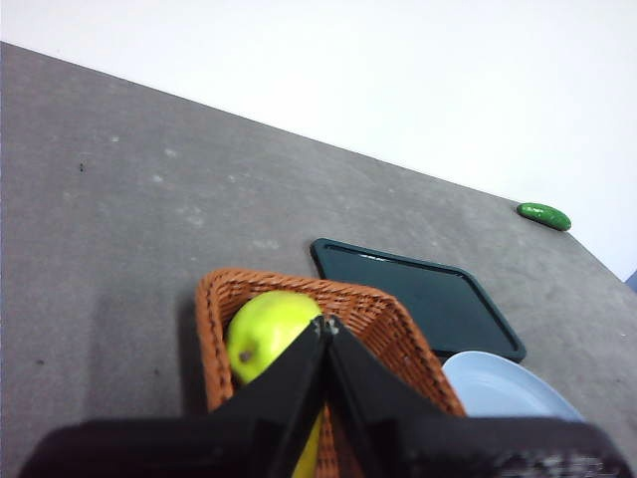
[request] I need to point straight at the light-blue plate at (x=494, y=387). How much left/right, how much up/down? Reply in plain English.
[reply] You point straight at the light-blue plate after moving 18.2 cm right and 25.1 cm down.
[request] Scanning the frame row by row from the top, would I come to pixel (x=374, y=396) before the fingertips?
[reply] No.
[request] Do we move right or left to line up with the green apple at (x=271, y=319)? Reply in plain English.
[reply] The green apple at (x=271, y=319) is positioned to the gripper's left.
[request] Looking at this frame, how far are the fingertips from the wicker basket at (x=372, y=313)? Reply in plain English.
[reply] The wicker basket is located 29.0 cm from the end effector's fingertips.
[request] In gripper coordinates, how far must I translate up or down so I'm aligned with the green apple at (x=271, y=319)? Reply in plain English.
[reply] The TCP, moving up or down in the tool frame to center on the green apple at (x=271, y=319), needs to go 8.4 cm down.
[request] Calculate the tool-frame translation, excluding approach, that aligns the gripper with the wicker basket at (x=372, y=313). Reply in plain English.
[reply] The in-plane displacement from the gripper axis to the wicker basket at (x=372, y=313) amounts to 4.3 cm right and 13.8 cm down.
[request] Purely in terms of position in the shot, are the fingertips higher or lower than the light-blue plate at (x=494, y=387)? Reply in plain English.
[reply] In the shot, the fingertips appear higher than the light-blue plate at (x=494, y=387).
